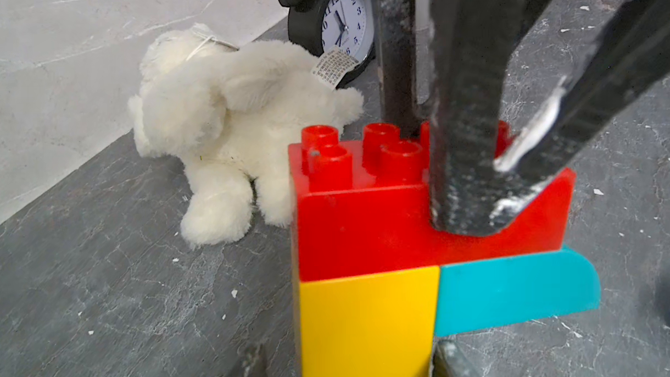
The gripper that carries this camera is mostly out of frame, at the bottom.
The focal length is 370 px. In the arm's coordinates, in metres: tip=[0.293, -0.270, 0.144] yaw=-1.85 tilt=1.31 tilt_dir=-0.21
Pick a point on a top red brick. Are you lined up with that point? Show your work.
Top red brick: at (364, 221)
Going straight down, the gripper lands at: (348, 367)
Error right in the picture ≈ 0.014 m
Error up in the picture ≈ 0.009 m
Picture right, in the arm's axes = (cos(yaw), sin(yaw)) = (cos(-1.85), sin(-1.85)) = (-0.276, -0.961)
Picture up, in the arm's axes = (-sin(yaw), cos(yaw)) = (0.961, -0.276)
Move = error right × picture right + error up × picture up = 0.014 × (-0.276, -0.961) + 0.009 × (0.961, -0.276) = (0.005, -0.016) m
New position = tip + move = (0.293, -0.270) + (0.005, -0.016) = (0.298, -0.286) m
Length of the move = √(0.005² + (-0.016)²) = 0.017 m
Lined up (within 0.02 m)? 0.017 < 0.02, so yes
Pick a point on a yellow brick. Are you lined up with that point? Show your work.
Yellow brick: at (364, 339)
Going straight down, the gripper lands at: (348, 367)
Error right in the picture ≈ 0.008 m
Error up in the picture ≈ -0.002 m
Picture right, in the arm's axes = (cos(yaw), sin(yaw)) = (cos(-1.85), sin(-1.85)) = (-0.276, -0.961)
Picture up, in the arm's axes = (-sin(yaw), cos(yaw)) = (0.961, -0.276)
Move = error right × picture right + error up × picture up = 0.008 × (-0.276, -0.961) + (-0.002) × (0.961, -0.276) = (-0.004, -0.007) m
New position = tip + move = (0.293, -0.270) + (-0.004, -0.007) = (0.289, -0.277) m
Length of the move = √((-0.004)² + (-0.007)²) = 0.008 m
Lined up (within 0.02 m)? 0.008 < 0.02, so yes
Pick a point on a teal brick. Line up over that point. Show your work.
Teal brick: at (512, 293)
Going straight down, the gripper lands at: (348, 367)
Error right in the picture ≈ 0.042 m
Error up in the picture ≈ 0.007 m
Picture right, in the arm's axes = (cos(yaw), sin(yaw)) = (cos(-1.85), sin(-1.85)) = (-0.276, -0.961)
Picture up, in the arm's axes = (-sin(yaw), cos(yaw)) = (0.961, -0.276)
Move = error right × picture right + error up × picture up = 0.042 × (-0.276, -0.961) + 0.007 × (0.961, -0.276) = (-0.005, -0.042) m
New position = tip + move = (0.293, -0.270) + (-0.005, -0.042) = (0.288, -0.312) m
Length of the move = √((-0.005)² + (-0.042)²) = 0.042 m
Lined up before moving (within 0.02 m)? 0.042 ≥ 0.02, so no
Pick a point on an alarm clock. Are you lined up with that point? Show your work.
Alarm clock: at (331, 10)
Going straight down, the gripper lands at: (348, 367)
Error right in the picture ≈ -0.028 m
Error up in the picture ≈ 0.325 m
Picture right, in the arm's axes = (cos(yaw), sin(yaw)) = (cos(-1.85), sin(-1.85)) = (-0.276, -0.961)
Picture up, in the arm's axes = (-sin(yaw), cos(yaw)) = (0.961, -0.276)
Move = error right × picture right + error up × picture up = -0.028 × (-0.276, -0.961) + 0.325 × (0.961, -0.276) = (0.320, -0.063) m
New position = tip + move = (0.293, -0.270) + (0.320, -0.063) = (0.613, -0.333) m
Length of the move = √(0.320² + (-0.063)²) = 0.326 m
Lined up (within 0.02 m)? 0.326 ≥ 0.02, so no
